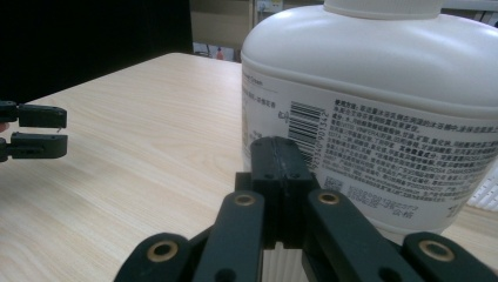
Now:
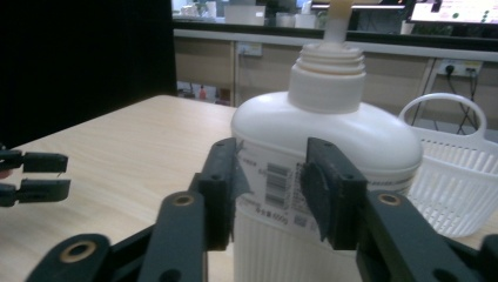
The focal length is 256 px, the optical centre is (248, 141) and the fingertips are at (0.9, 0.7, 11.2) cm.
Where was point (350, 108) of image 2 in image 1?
[428, 11]
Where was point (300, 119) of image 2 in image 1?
[345, 32]
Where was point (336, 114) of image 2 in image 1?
[405, 21]
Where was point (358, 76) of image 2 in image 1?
out of view
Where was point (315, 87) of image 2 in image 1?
out of view
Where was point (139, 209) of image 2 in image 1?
[146, 169]
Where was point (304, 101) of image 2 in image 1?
[354, 3]
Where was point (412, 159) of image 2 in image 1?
out of view
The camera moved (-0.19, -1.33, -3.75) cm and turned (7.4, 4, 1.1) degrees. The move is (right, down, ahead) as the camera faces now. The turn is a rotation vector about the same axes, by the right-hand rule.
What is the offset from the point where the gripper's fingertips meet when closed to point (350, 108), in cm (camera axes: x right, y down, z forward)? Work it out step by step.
Same point in image 1: (428, 11)
Lens distortion: small
Without the rotation = (428, 11) rotated by (-7.4, -4, -1.1) degrees = (392, 52)
Disparity in y = 52 − 108 = -56 px
Pixels from centre = 52 − 141 = -89 px
Depth = (focal length × move down − pixels from centre × move ahead) / disparity = (256 × (-1.33) − (-89) × (-3.75)) / (-56) = (-340.48 − 333.75) / (-56) = -674.23 / (-56) = 12.0 cm
Right of the camera = (x − centre x) × depth / focal length = (350 − 248) × 12.0 / 256 = 4.8 cm
Down from the camera = (y − centre y) × depth / focal length = (108 − 141) × 12.0 / 256 = -1.5 cm
From the fingertips = (right, down, depth) − fingertips = (4.8, -1.5, 12.0) − (0.9, 0.7, 11.2) = (3.9, -2.2, 0.8) cm
Between the fingers? no
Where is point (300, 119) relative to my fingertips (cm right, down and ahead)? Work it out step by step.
Same point in image 1: (345, 32)
Lens distortion: small
Without the rotation = (345, 32) rotated by (-7.4, -4, -1.1) degrees = (320, 70)
Disparity in y = 70 − 119 = -49 px
Pixels from centre = 70 − 141 = -71 px
Depth = (focal length × move down − pixels from centre × move ahead) / disparity = (256 × (-1.33) − (-71) × (-3.75)) / (-49) = (-340.48 − 266.25) / (-49) = -606.73 / (-49) = 12.4 cm
Right of the camera = (x − centre x) × depth / focal length = (300 − 248) × 12.4 / 256 = 2.5 cm
Down from the camera = (y − centre y) × depth / focal length = (119 − 141) × 12.4 / 256 = -1.1 cm
From the fingertips = (right, down, depth) − fingertips = (2.5, -1.1, 12.4) − (0.9, 0.7, 11.2) = (1.6, -1.8, 1.2) cm
Between the fingers? no
